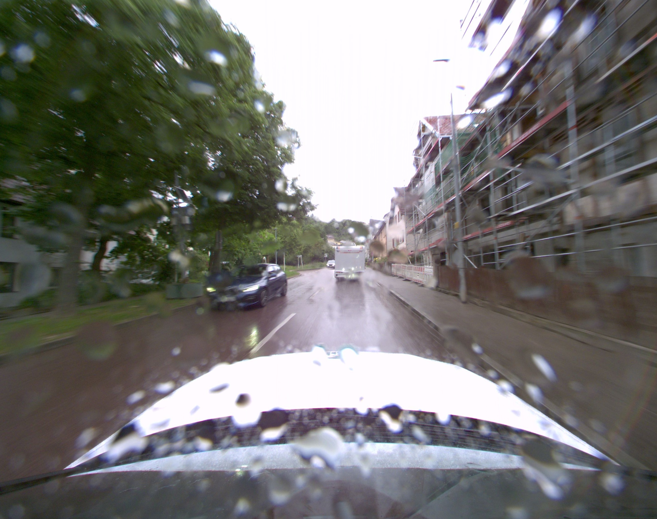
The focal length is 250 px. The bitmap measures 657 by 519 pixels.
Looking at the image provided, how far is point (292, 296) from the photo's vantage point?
10697mm

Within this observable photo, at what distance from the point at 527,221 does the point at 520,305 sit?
451cm

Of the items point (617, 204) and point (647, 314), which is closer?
point (647, 314)

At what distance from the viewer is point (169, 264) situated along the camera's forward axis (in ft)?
54.5

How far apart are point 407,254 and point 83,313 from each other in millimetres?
25170

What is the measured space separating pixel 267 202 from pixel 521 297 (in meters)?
11.4

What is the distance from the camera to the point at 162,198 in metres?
8.47

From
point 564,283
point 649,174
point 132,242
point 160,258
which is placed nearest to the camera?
point 564,283

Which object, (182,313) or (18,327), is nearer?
(18,327)

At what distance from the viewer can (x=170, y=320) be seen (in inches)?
251

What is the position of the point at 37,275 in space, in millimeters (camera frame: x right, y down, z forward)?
(-15573, 901, 12953)

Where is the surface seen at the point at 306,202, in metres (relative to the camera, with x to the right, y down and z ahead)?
(-1.48, -2.98, 13.37)

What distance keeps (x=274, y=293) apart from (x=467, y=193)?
10.4 m

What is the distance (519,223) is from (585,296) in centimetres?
716

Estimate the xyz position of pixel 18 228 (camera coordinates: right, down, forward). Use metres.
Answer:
(-12.63, -1.15, 9.87)

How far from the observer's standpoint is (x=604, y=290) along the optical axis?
3648 millimetres

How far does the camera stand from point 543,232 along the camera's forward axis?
9.75 m

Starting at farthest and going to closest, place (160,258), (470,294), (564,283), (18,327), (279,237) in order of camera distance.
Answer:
(279,237)
(160,258)
(470,294)
(18,327)
(564,283)

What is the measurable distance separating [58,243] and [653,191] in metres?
21.2

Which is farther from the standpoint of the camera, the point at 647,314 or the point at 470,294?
the point at 470,294

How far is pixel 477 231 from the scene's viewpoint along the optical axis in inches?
473

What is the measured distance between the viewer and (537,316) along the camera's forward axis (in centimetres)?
496

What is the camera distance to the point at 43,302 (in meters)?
10.7
